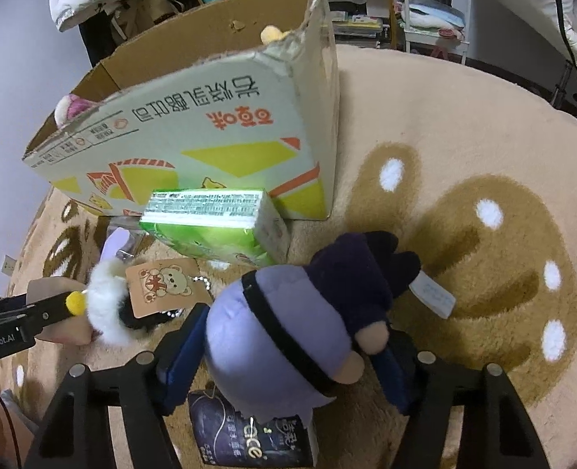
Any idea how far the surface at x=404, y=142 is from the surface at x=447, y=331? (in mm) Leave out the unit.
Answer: 134
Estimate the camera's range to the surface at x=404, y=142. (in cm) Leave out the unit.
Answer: 16.8
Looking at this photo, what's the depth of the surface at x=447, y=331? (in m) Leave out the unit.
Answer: 0.110
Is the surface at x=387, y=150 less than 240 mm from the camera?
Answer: yes
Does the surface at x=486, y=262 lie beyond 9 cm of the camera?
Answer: yes
